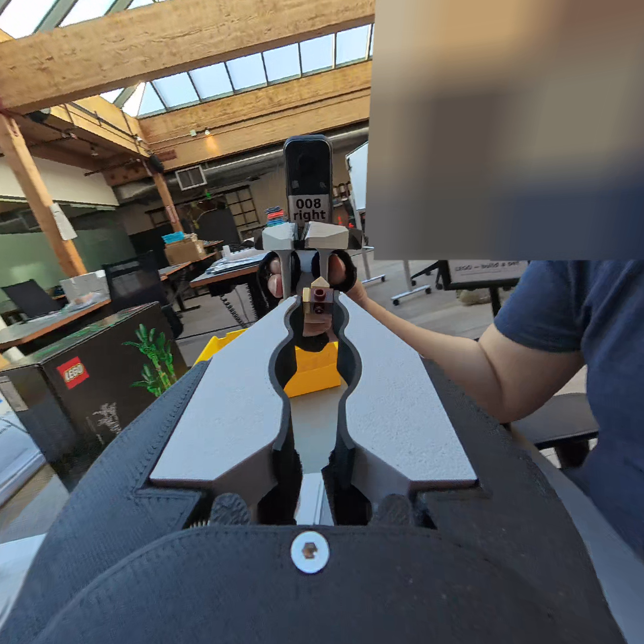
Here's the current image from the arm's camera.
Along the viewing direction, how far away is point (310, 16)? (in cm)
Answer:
371.7 cm
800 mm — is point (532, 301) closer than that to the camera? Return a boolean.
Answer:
True
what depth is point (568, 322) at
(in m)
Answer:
0.331 m
